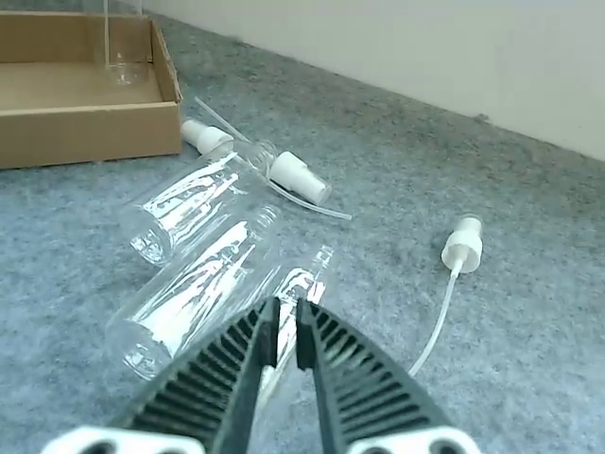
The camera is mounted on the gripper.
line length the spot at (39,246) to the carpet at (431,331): 8.7 inches
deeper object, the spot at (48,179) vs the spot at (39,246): The spot at (48,179)
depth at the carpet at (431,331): 9.3 inches
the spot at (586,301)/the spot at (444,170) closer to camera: The spot at (586,301)
